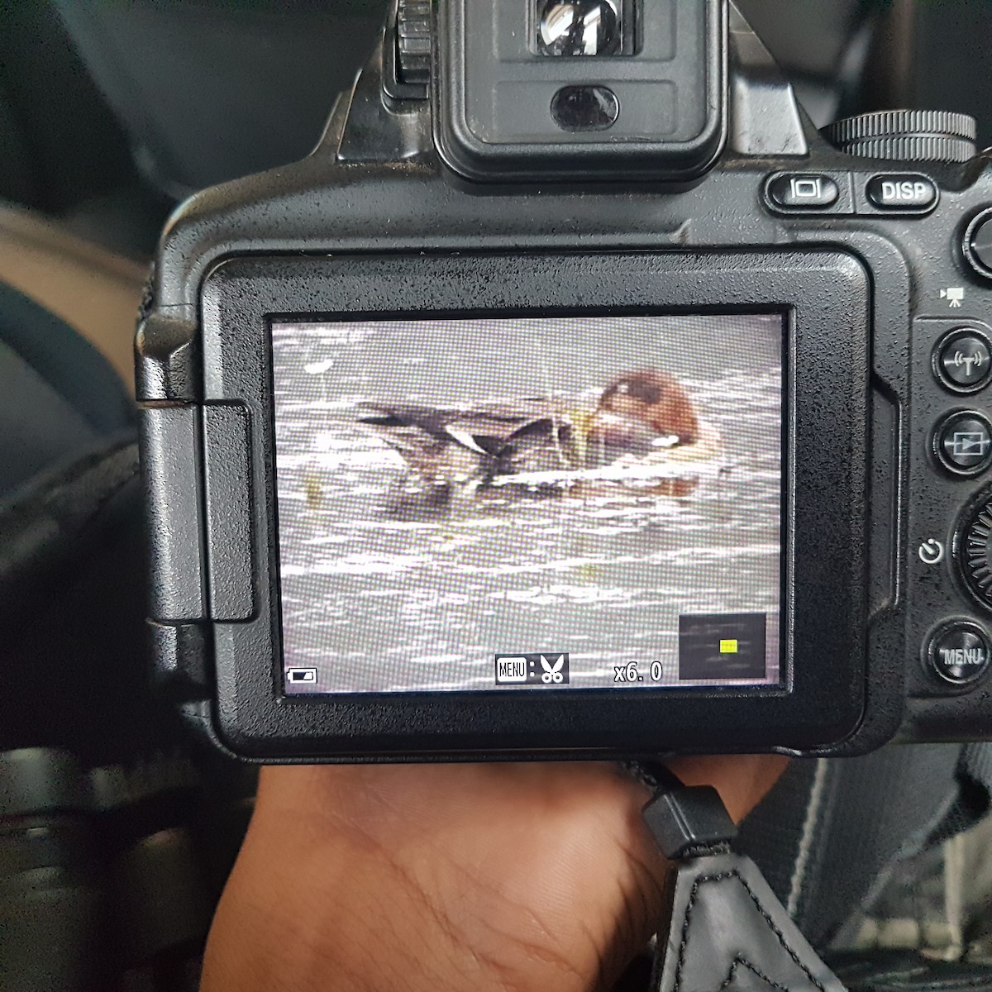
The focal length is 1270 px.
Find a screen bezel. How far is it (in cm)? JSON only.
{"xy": [584, 713], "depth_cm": 16.0}
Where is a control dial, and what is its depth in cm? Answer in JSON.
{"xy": [906, 135], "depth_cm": 15.8}
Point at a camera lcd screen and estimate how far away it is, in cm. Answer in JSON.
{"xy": [530, 501], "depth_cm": 15.6}
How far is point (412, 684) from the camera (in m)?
0.159
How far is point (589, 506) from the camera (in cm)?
15.7
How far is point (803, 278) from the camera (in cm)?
15.5
